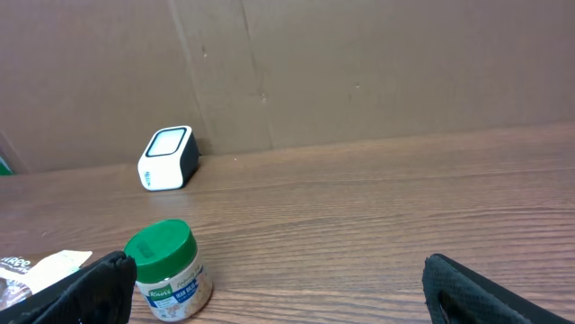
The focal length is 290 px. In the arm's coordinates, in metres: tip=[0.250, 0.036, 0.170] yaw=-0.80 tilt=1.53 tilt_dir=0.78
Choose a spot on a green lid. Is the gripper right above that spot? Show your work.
Green lid: pixel (163, 247)
Where the gripper would land: below the image
Gap right in the image ≈ -0.137 m
Gap up in the image ≈ 0.140 m
Image right, in the arm's axes = (cos(yaw), sin(yaw)) = (cos(-0.80), sin(-0.80)) = (0.697, -0.717)
Image up, in the arm's axes = (-sin(yaw), cos(yaw)) = (0.717, 0.697)
Move = gap right × image right + gap up × image up = -0.137 × (0.697, -0.717) + 0.140 × (0.717, 0.697) = (0.005, 0.196) m
New position = tip + move = (0.250, 0.036) + (0.005, 0.196) = (0.255, 0.232) m
Distance to move = √(0.005² + 0.196²) = 0.196 m
Lined up (within 0.02 m)? 0.196 ≥ 0.02, so no
